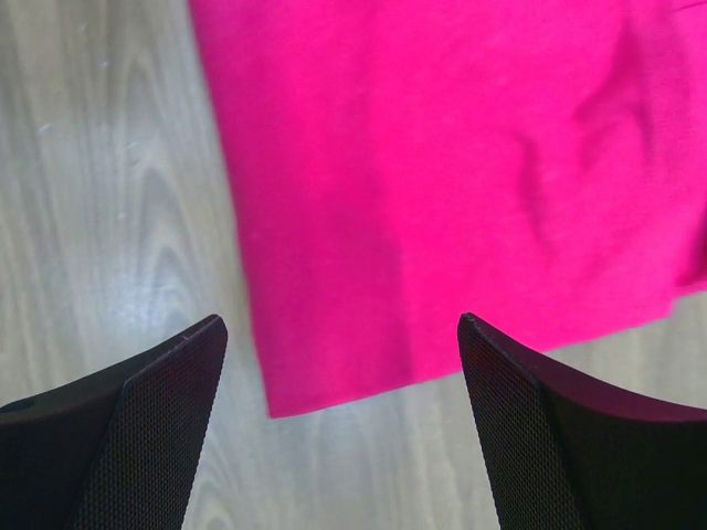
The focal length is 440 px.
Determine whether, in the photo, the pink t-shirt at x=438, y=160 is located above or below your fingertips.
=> Above
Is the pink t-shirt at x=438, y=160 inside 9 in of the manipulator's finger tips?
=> Yes
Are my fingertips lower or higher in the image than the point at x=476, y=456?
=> Higher
